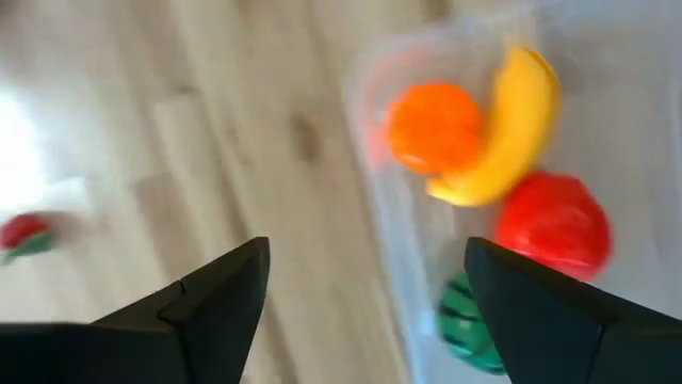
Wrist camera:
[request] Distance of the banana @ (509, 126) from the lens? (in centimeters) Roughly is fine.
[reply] 18 cm.
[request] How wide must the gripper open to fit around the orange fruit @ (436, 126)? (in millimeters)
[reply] 52 mm.
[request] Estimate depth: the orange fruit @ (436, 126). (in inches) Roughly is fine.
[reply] 7 in.
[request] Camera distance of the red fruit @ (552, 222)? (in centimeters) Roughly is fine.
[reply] 18 cm.
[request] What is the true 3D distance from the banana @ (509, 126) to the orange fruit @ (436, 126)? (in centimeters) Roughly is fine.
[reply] 4 cm.
